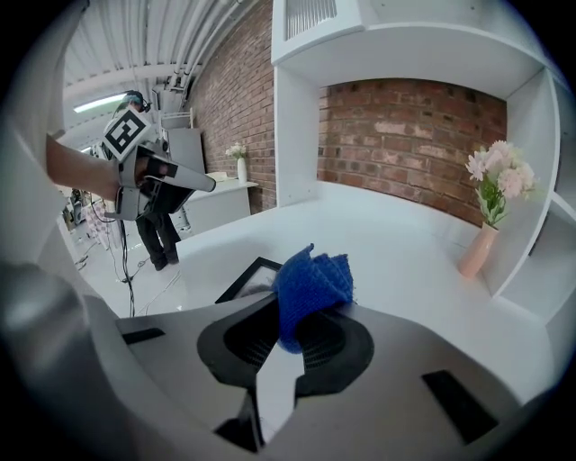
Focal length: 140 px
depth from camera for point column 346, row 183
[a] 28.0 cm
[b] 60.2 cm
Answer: [b]
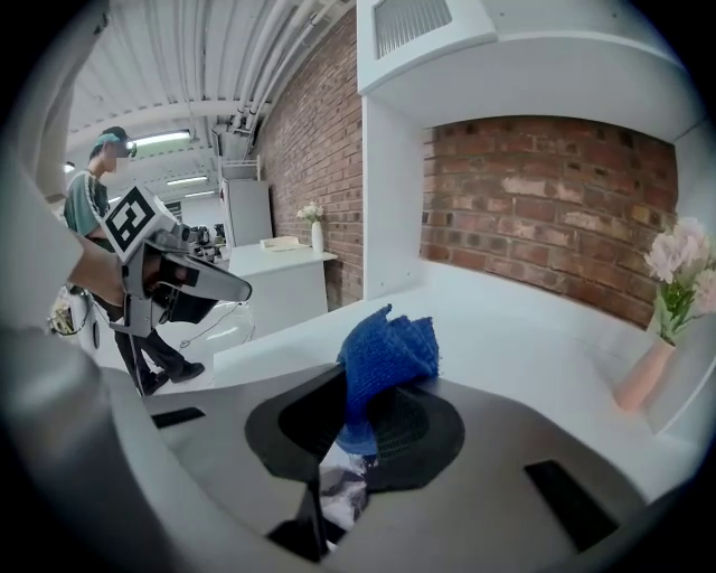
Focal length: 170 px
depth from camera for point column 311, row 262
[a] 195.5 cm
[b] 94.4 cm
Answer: [b]
